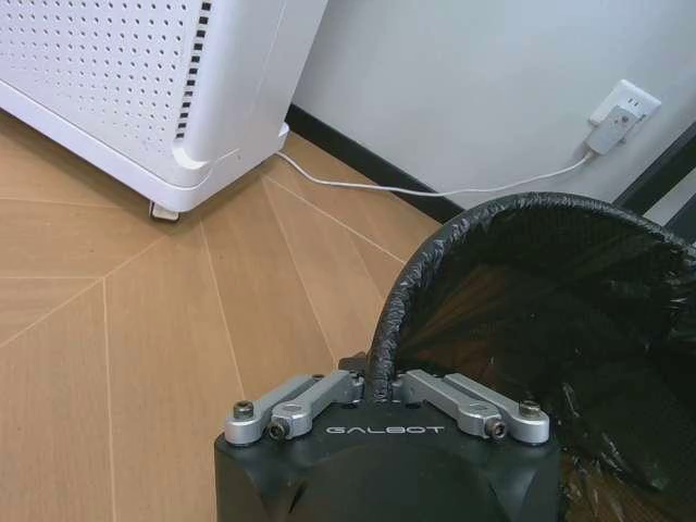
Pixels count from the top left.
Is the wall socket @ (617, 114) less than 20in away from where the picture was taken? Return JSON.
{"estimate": false}
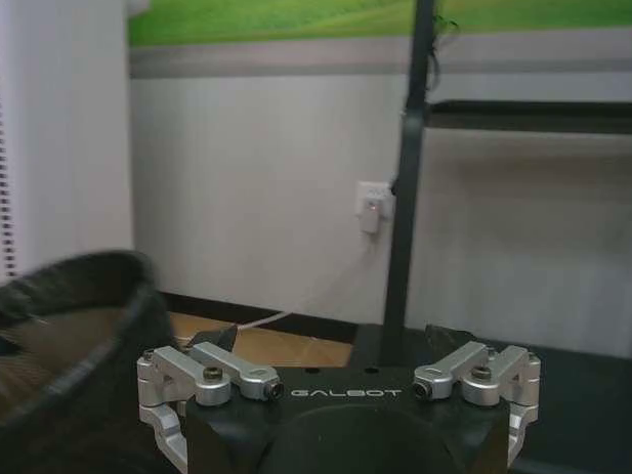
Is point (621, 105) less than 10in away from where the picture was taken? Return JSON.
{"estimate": false}
